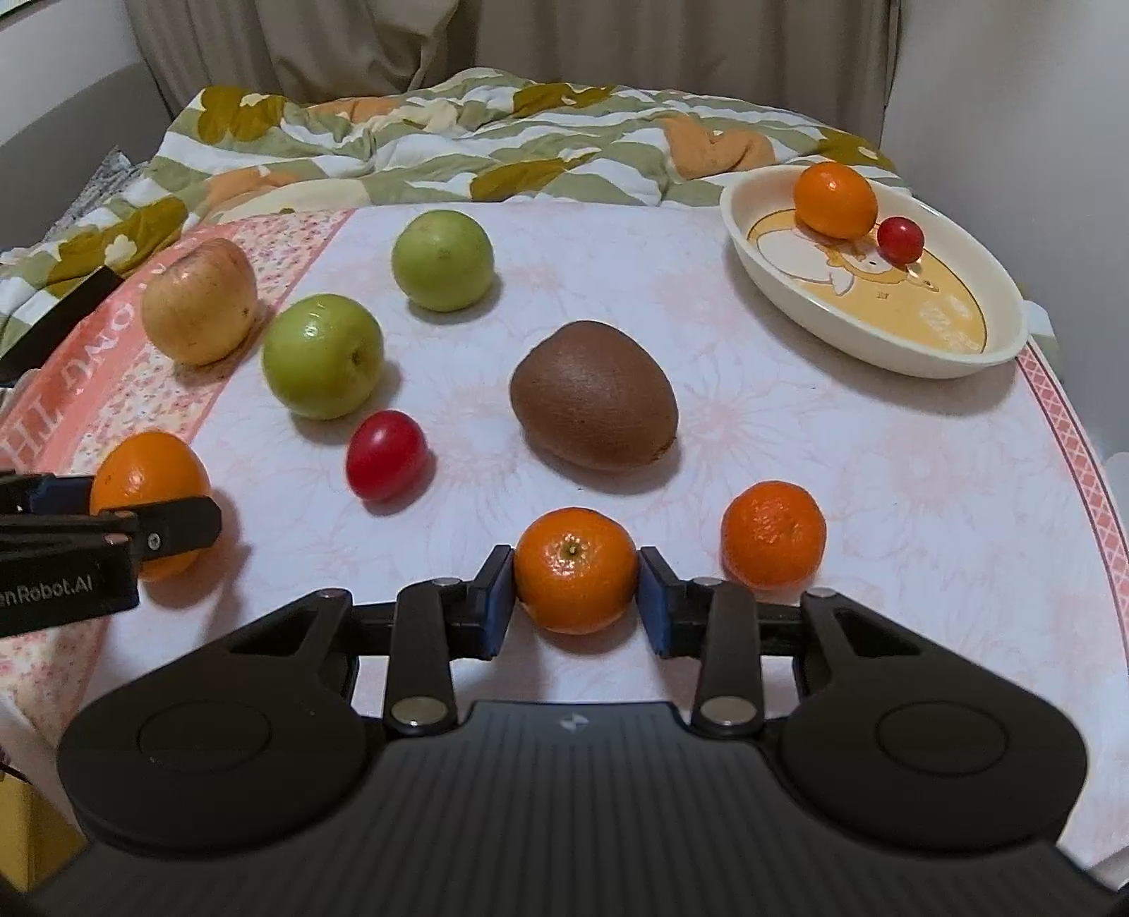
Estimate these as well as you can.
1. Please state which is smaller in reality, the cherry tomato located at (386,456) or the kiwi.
The cherry tomato
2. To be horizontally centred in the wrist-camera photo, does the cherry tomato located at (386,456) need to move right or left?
Right
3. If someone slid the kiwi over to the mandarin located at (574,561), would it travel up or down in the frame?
Down
